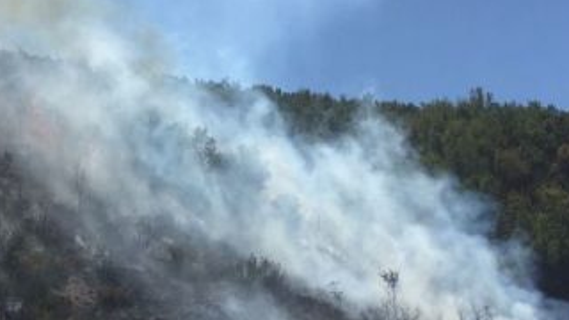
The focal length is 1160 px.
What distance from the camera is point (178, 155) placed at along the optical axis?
2273 inches

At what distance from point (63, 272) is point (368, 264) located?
16.1m

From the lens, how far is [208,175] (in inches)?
2244

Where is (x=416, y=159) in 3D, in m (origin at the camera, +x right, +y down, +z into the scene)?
(7.62, -0.04, 68.53)

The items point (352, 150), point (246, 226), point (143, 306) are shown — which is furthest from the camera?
point (352, 150)

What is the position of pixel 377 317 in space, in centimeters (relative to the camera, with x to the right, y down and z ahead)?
(382, 650, 4845)

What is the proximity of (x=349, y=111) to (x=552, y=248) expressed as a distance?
2125 cm

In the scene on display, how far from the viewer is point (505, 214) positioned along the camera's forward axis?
6180cm

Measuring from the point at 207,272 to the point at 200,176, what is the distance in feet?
30.8

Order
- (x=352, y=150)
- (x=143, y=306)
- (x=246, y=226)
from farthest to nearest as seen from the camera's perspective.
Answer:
(x=352, y=150)
(x=246, y=226)
(x=143, y=306)

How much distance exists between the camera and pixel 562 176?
7375 cm

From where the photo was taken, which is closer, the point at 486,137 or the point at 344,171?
the point at 344,171

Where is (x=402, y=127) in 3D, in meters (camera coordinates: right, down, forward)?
(7.54, -2.11, 75.97)

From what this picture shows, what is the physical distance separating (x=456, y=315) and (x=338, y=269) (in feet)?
18.6

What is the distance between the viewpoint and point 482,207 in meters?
62.9

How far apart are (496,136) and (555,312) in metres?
24.8

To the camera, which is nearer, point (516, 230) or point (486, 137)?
point (516, 230)

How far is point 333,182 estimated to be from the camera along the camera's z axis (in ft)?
203

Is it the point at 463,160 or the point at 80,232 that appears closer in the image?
the point at 80,232

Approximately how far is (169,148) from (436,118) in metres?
27.4

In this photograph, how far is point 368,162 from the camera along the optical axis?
66.0 metres

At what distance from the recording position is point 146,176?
55824 mm

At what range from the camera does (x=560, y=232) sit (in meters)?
59.7
